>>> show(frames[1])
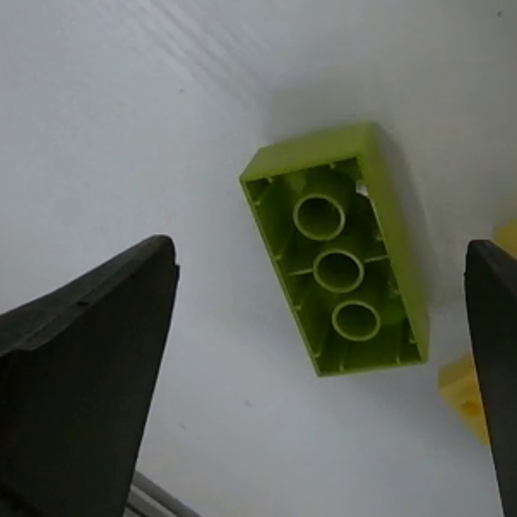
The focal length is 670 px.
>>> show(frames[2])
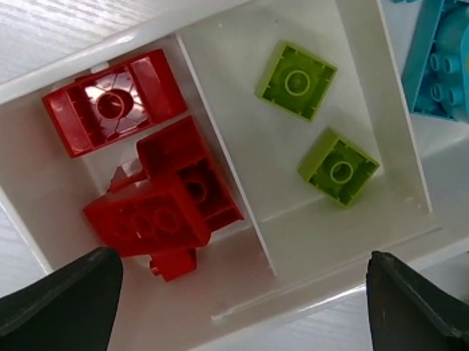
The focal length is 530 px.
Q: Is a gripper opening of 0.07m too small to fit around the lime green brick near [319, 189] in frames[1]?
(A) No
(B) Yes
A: A
